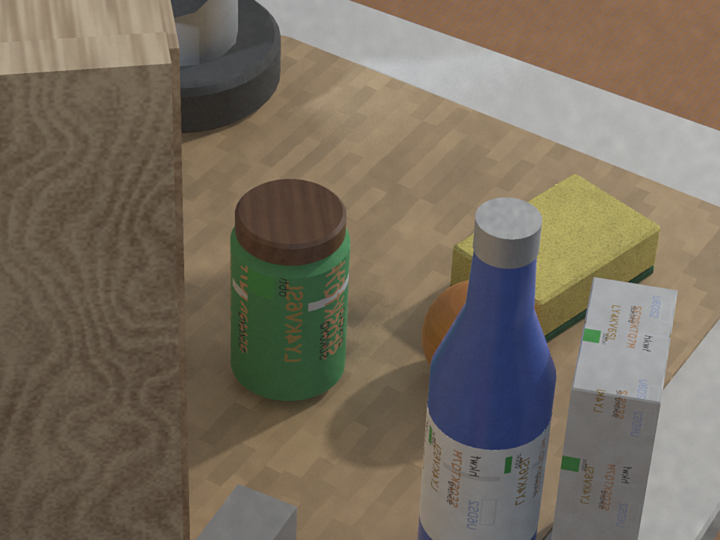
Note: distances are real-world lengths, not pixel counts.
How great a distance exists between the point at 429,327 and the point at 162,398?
435mm

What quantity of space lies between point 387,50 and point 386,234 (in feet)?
0.659

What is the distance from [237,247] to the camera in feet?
3.838

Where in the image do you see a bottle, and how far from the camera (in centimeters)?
(491, 392), 101.5 centimeters

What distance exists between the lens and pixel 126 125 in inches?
27.86

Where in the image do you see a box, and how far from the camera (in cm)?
(614, 411), 99.6 cm

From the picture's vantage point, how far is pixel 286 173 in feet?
4.526

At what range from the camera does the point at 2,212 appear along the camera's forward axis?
2.368 ft

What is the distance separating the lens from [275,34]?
4.712ft

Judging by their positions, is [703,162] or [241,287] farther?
[703,162]

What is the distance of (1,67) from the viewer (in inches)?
27.16

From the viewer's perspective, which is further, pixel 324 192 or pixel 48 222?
pixel 324 192

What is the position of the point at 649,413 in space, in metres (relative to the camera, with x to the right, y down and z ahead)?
(0.131, 0.065, 0.992)

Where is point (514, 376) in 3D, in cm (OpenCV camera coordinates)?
(7.1, 4.9, 101.4)

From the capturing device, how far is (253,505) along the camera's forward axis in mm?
1093

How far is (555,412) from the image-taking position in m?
1.222

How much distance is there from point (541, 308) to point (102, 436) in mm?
488

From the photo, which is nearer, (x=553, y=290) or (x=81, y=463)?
(x=81, y=463)

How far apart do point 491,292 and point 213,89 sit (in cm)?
44.3
